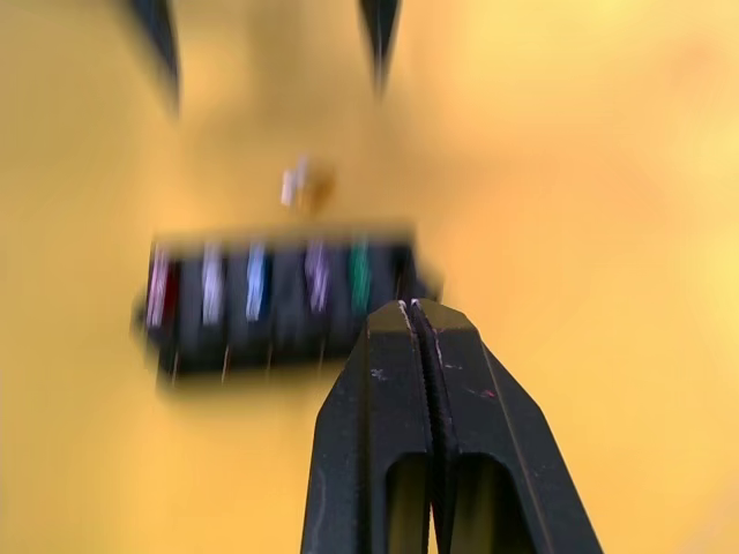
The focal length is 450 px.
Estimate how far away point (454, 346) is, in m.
0.073
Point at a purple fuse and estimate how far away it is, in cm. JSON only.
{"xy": [316, 262], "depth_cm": 15.2}
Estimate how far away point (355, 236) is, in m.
0.183
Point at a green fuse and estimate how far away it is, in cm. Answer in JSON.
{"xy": [360, 277], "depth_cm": 15.1}
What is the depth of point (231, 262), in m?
0.150
